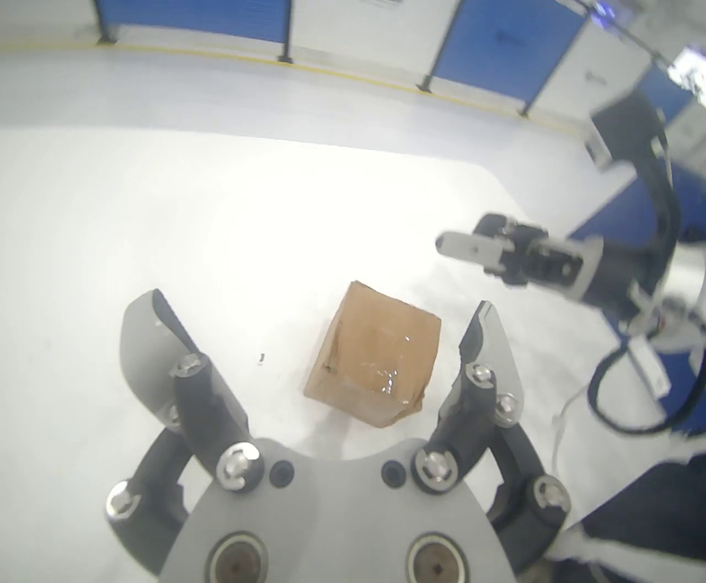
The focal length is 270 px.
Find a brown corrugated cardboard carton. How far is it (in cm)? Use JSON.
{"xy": [376, 357], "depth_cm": 18.1}
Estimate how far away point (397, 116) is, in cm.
222.2
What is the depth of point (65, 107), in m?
1.373
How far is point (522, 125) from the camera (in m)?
2.908
